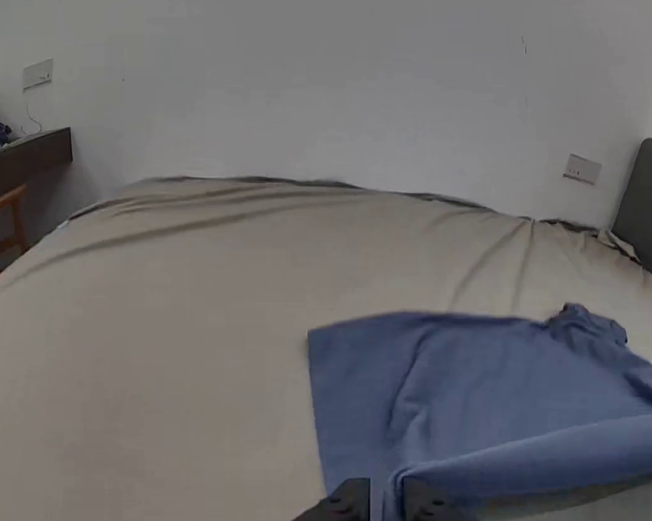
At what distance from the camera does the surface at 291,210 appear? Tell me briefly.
0.971 m or so.
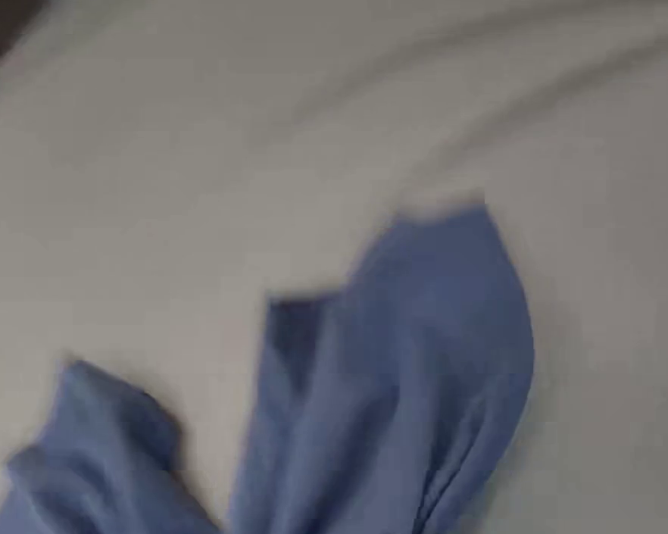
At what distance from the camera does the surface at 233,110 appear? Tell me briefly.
0.331 m or so.
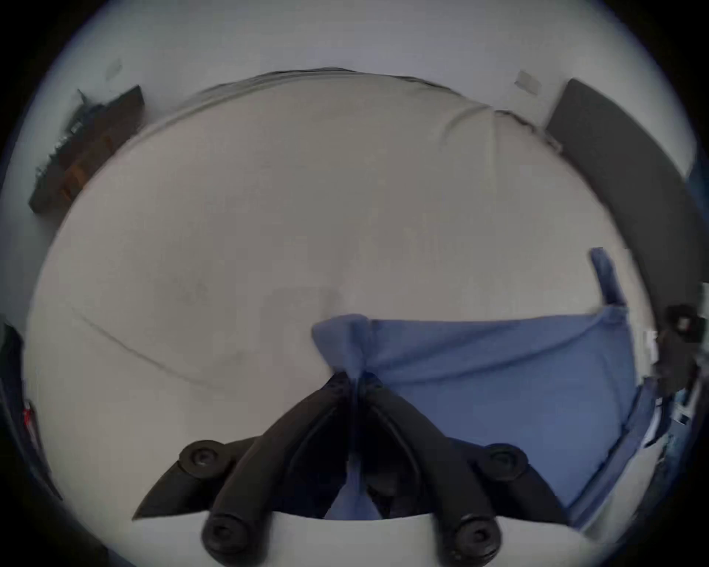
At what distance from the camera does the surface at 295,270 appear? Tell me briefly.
0.148 m or so.
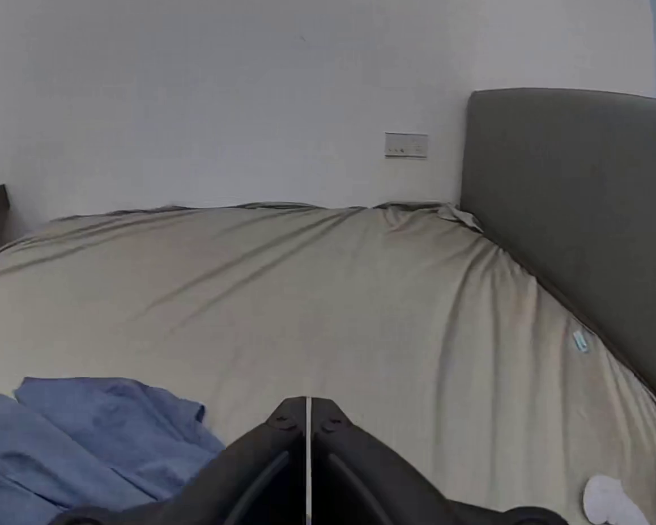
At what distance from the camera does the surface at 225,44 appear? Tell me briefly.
0.989 m or so.
